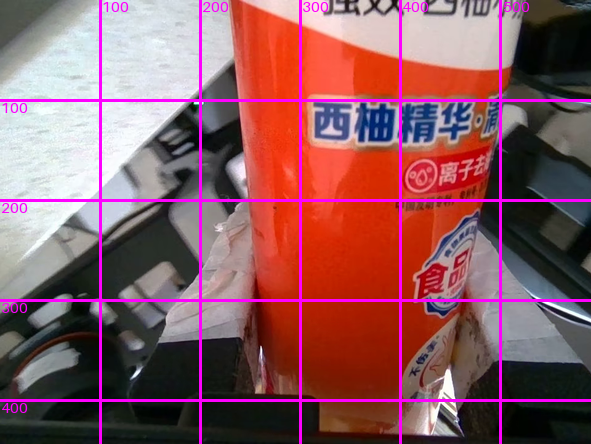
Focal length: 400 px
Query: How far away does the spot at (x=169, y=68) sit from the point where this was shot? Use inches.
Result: 12.2 inches
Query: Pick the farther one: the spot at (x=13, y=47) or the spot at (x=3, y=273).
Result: the spot at (x=3, y=273)
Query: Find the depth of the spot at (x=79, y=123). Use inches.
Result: 11.1 inches
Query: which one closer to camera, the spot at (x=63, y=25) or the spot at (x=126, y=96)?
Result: the spot at (x=63, y=25)
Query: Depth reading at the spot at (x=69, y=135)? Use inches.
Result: 11.1 inches
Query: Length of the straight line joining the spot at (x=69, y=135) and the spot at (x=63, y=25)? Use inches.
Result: 2.8 inches
